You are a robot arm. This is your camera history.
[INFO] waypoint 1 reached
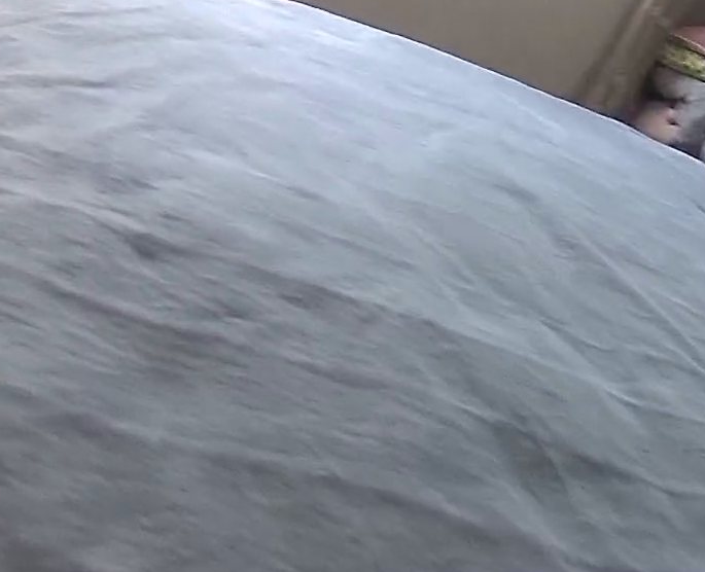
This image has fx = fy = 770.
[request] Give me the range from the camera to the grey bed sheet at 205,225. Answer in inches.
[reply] 13.4
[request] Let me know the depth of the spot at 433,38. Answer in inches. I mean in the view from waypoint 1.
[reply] 91.4
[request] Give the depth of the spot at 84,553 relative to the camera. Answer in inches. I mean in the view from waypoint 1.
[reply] 6.3
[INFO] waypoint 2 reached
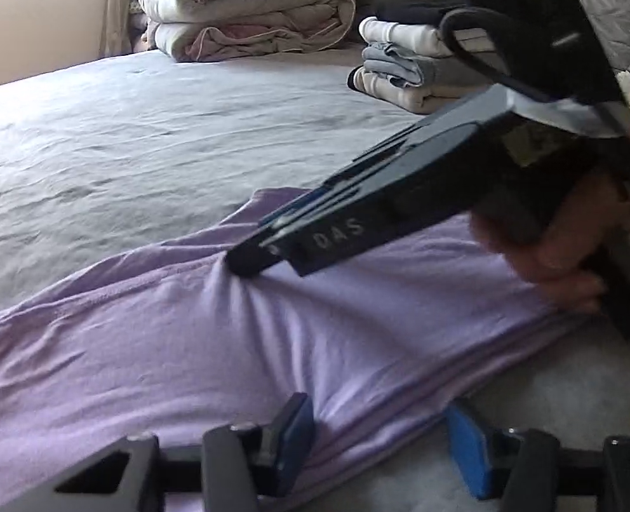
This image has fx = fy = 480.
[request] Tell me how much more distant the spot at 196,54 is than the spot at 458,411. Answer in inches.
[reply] 37.0
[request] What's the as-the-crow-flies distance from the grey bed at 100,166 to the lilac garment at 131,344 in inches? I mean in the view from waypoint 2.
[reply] 11.1
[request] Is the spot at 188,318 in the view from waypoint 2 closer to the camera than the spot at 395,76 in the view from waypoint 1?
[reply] yes
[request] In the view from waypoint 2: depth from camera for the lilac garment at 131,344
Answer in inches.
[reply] 7.1
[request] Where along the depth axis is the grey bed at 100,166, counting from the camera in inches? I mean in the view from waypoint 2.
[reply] 15.8
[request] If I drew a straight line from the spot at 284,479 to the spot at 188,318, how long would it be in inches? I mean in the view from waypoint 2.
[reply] 4.3
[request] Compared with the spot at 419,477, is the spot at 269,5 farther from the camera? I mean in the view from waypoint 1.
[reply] yes
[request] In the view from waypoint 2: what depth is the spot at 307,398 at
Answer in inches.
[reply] 5.4
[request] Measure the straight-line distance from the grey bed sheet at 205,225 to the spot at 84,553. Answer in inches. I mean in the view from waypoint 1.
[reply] 7.9
